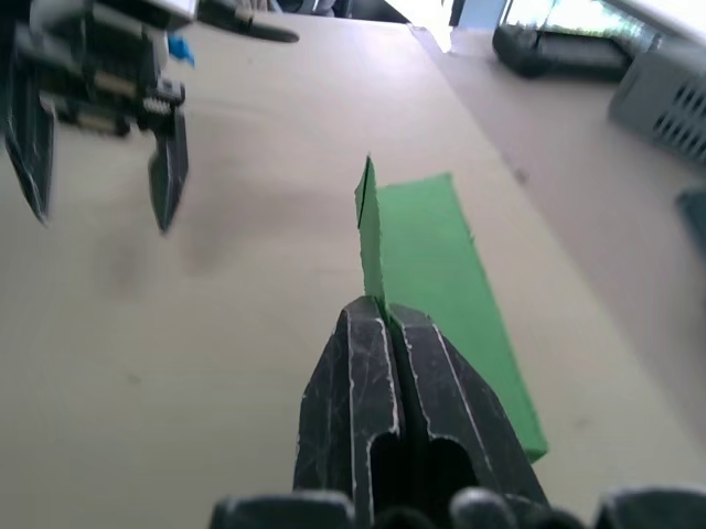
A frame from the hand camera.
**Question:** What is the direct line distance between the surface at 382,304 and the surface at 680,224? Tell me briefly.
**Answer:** Approximately 401 millimeters.

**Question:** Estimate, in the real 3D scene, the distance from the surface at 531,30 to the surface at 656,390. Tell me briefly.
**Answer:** Close to 513 millimeters.

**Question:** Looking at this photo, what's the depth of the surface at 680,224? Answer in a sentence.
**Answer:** That's 373 millimeters.

